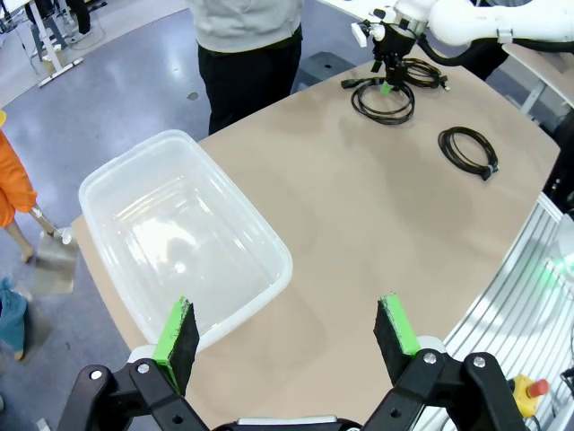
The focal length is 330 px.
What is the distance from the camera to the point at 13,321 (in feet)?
3.664

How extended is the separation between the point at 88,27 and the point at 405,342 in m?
3.846

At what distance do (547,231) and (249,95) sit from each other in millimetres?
1036

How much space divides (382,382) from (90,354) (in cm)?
135.4

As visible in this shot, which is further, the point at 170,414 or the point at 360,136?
the point at 360,136

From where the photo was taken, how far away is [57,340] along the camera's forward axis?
1.224 meters

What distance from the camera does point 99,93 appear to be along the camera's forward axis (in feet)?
6.908

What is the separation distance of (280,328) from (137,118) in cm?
197.7

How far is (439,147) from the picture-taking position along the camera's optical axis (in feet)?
2.253

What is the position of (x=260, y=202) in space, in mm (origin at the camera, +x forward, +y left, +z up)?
(586, 45, 36)

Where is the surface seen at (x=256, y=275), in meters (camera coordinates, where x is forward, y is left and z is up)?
(0.509, 0.045, -0.083)

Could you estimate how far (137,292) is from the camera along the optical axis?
1.508 feet

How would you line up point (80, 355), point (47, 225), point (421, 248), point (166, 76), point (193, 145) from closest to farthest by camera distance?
point (193, 145), point (421, 248), point (80, 355), point (47, 225), point (166, 76)

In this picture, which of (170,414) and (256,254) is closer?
(170,414)

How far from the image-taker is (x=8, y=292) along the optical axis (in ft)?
3.802

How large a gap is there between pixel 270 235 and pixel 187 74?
88.04 inches

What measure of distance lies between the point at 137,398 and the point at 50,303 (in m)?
1.710

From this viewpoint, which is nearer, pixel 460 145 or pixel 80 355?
pixel 460 145

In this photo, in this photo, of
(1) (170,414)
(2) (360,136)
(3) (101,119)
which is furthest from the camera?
(3) (101,119)

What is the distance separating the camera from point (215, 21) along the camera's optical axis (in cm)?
73.5

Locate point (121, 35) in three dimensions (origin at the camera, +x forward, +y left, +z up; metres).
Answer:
(2.605, 1.656, 1.887)

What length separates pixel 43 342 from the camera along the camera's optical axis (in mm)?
1205

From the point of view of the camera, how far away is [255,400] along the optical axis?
0.416 metres
